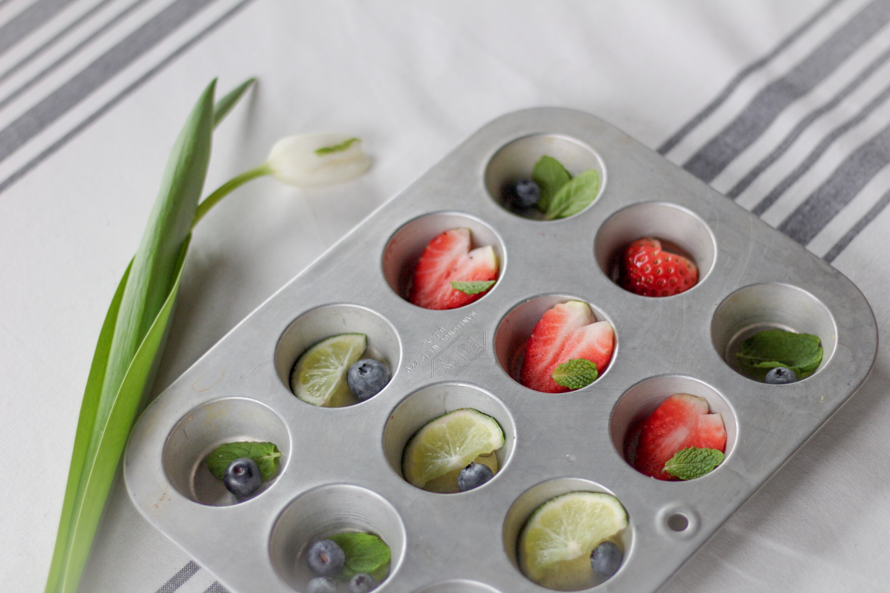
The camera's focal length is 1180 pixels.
Figure out the length of the white tulip flower seen at (317,159). (in inches) Use a full sentence.
The real-world length of the white tulip flower seen at (317,159) comes to approximately 1.8 in.
Does the strawberry half seen at (565,344) fit in 3 in of space side to side? (yes/no)
Yes.
How far apart are the mint leaf seen at (780,352) and the strawberry half seen at (565,344) in real space, point to point? (in inches) Use a full sentence.
The straight-line distance between the mint leaf seen at (780,352) and the strawberry half seen at (565,344) is 3.3 in.
I'd like to know the width of the white tulip flower seen at (317,159). (in inches) Use a full sentence.
From the image, the width of the white tulip flower seen at (317,159) is estimated at 0.9 in.
